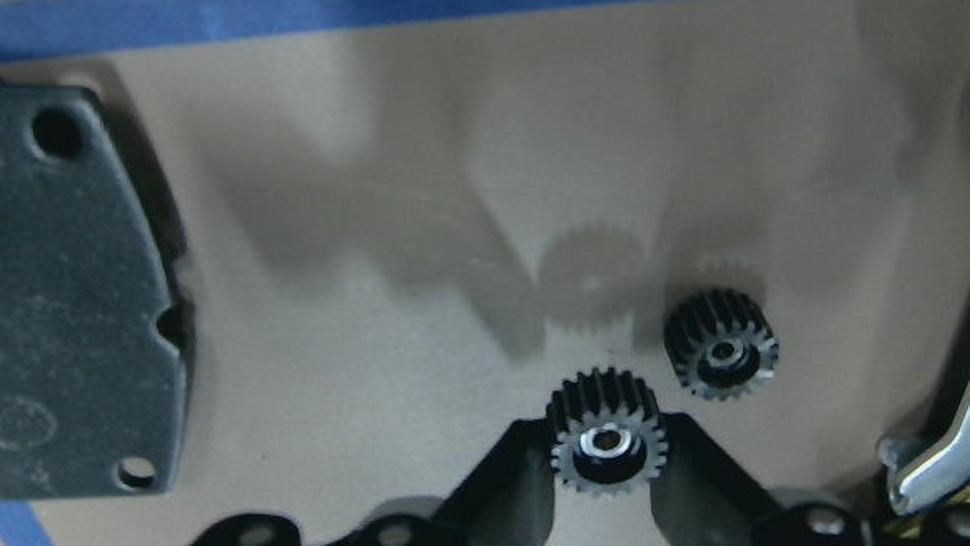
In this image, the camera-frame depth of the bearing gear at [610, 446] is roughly 14.3cm.
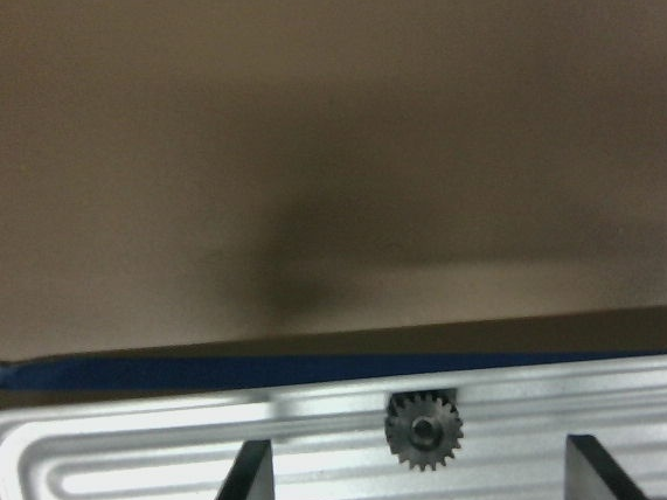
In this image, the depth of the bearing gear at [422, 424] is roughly 15.1cm.
